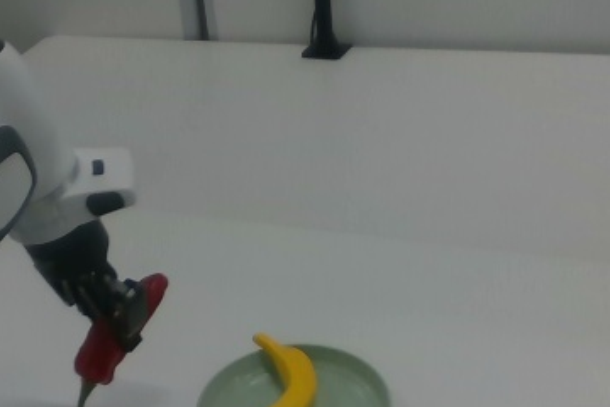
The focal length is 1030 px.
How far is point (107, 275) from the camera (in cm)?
95.7
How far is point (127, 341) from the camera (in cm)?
102.2
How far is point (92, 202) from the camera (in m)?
0.886
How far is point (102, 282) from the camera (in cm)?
95.0
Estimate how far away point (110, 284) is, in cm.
95.4
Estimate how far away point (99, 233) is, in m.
0.938
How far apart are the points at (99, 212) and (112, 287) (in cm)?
8.8
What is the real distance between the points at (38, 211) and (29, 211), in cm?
0.7
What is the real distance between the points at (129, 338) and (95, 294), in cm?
6.7
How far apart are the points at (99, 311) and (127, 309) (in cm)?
4.4
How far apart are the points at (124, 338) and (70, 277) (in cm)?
11.0
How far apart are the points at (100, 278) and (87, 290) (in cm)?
2.6
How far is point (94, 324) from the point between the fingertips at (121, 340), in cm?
3.3
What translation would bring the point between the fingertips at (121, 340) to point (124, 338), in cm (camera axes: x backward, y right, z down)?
3.4, 0.5, -0.4
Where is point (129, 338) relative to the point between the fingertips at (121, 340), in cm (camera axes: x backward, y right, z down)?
3.9, 1.1, -0.5
